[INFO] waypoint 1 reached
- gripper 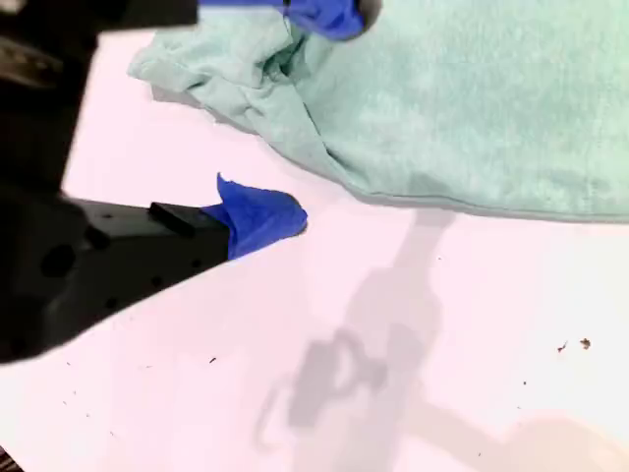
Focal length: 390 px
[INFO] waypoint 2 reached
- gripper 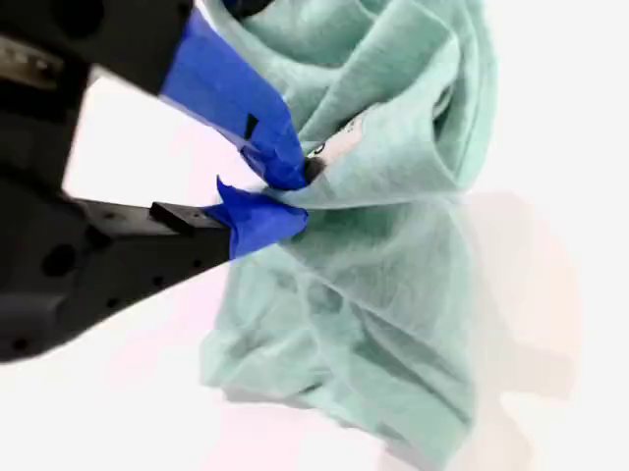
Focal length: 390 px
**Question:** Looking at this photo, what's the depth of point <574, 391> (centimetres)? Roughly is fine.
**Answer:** 12 centimeters, roughly.

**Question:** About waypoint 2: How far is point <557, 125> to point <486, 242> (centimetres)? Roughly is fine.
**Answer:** 5 centimeters

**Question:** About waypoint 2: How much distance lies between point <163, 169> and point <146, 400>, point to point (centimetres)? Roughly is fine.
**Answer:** Approximately 18 centimeters.

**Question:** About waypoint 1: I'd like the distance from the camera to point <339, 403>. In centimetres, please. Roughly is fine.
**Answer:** Maybe 16 centimeters.

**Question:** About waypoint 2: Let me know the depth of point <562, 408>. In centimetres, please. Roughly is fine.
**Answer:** 12 centimeters.

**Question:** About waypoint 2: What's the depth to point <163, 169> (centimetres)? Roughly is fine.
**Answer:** I'd say 33 centimeters.

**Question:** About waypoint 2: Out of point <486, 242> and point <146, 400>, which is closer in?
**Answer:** Point <486, 242> is closer.

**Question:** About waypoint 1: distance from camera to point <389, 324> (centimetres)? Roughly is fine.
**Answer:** Somewhere near 16 centimeters.

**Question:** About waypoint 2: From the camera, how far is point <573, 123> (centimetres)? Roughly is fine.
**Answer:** It's about 14 centimeters away.

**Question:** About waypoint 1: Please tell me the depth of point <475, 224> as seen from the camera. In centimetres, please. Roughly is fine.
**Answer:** It's roughly 14 centimeters from the lens.

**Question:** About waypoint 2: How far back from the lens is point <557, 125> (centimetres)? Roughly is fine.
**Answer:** Roughly 14 centimeters from the viewpoint.

